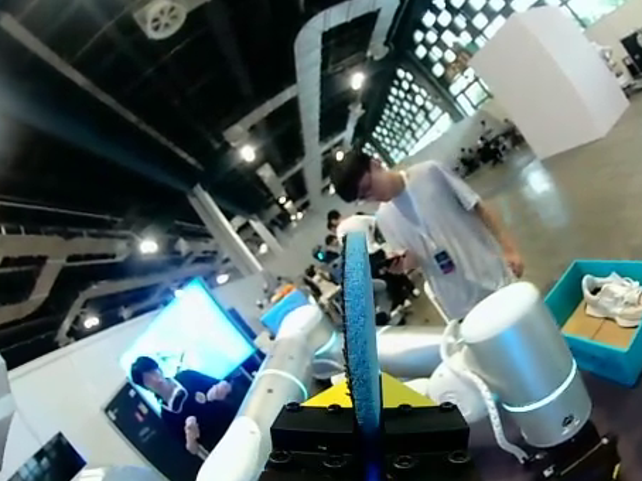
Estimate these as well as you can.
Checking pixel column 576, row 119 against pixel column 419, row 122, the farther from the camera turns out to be pixel column 419, row 122.
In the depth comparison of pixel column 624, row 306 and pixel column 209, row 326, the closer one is pixel column 624, row 306.
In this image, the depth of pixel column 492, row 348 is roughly 0.22 metres.
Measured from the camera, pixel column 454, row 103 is 6.34 metres away.
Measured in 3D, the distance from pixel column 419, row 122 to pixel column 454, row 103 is 1.05 metres.
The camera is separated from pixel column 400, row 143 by 7.26 metres.
